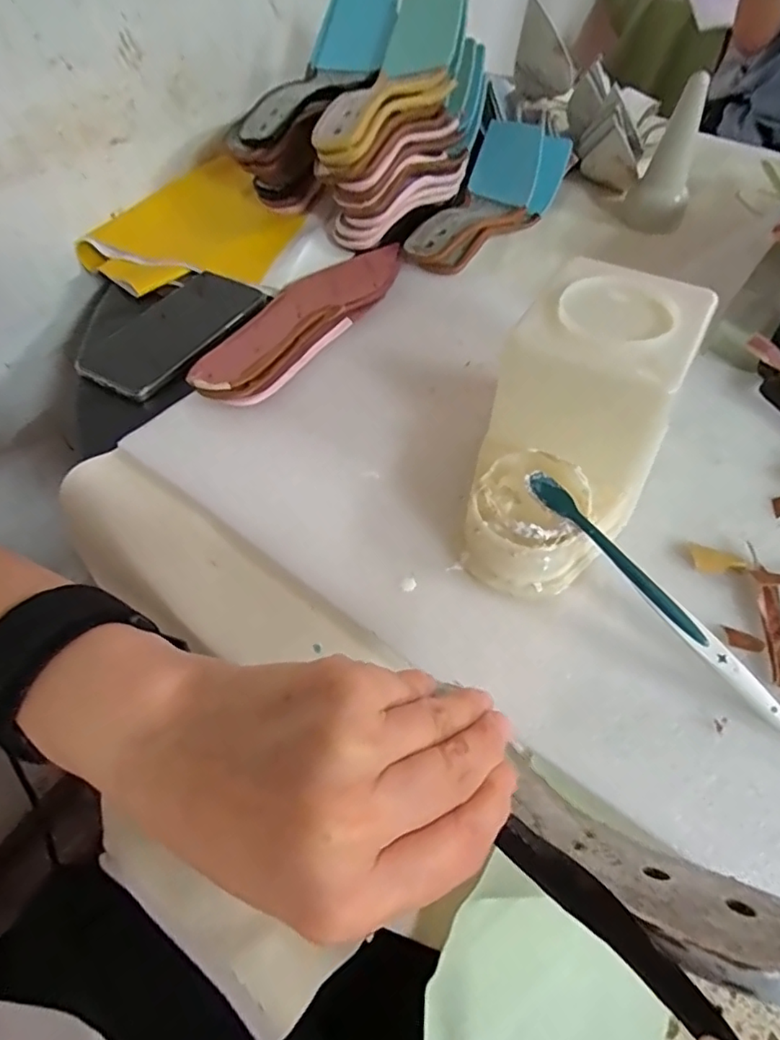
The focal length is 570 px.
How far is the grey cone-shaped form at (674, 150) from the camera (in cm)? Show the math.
Edges: (710, 77), (628, 226)
True span across the line of sight ≈ 18.2 cm
Span in the image = √((710 − 628)² + (226 − 77)²) = 170 px
Distance = focal length × true span ÷ span in the image = 570 × 18.2 ÷ 170 = 61.0 cm
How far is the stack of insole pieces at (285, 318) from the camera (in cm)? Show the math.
Edges: (211, 397), (395, 244)
True span across the line of sight ≈ 21.5 cm
Span in the image = √((395 − 211)² + (397 − 244)²) = 239 px
Distance = focal length × true span ÷ span in the image = 570 × 21.5 ÷ 239 = 51.3 cm
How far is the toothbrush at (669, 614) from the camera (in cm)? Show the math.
Edges: (529, 474), (779, 717)
True span across the line of sight ≈ 19.2 cm
Span in the image = √((779 − 529)² + (717 − 474)²) = 349 px
Distance = focal length × true span ÷ span in the image = 570 × 19.2 ÷ 349 = 31.4 cm
